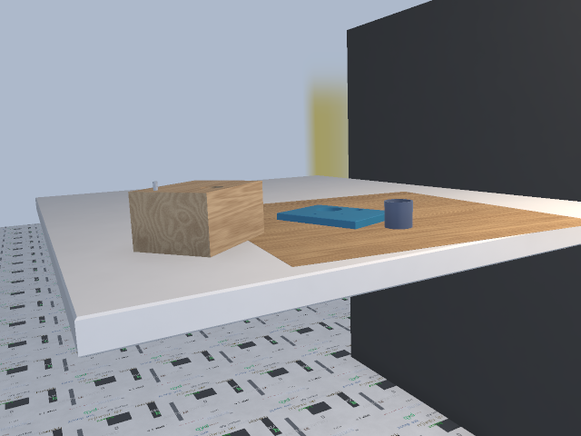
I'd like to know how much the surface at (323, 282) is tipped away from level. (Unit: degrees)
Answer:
90
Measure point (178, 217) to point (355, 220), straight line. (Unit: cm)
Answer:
22.8
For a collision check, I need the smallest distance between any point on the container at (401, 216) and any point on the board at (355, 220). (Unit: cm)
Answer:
1.8
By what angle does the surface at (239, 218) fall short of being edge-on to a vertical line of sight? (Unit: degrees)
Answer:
0
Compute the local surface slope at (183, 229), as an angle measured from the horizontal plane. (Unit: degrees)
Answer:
90
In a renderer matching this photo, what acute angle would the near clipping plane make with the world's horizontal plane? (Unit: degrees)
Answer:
80
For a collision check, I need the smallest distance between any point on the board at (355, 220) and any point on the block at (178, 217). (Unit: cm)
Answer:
7.8
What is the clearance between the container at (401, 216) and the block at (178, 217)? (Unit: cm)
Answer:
15.1
